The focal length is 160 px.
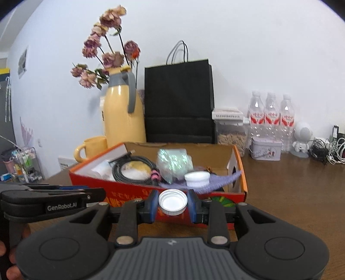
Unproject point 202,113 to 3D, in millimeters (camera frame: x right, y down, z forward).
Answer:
(97, -140, 513)

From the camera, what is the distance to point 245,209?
3.20 inches

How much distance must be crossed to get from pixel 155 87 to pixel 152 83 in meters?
0.021

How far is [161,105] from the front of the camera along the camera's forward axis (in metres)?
0.564

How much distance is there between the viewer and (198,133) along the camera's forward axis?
542 mm

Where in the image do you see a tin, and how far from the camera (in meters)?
(266, 148), 0.452 meters

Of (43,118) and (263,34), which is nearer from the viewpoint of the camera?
(263,34)

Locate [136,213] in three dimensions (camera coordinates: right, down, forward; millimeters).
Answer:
(-20, 32, 82)

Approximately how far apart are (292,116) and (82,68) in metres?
0.889

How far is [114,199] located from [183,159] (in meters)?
0.138

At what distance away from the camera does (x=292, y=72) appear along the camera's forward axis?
434 millimetres

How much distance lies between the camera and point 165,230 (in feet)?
0.743

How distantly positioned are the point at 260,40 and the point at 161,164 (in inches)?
24.04

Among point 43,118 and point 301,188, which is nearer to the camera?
point 301,188

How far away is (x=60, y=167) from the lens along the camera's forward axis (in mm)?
1150

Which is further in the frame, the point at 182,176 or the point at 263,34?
the point at 263,34

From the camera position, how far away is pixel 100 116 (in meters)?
0.813

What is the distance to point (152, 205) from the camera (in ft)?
0.329
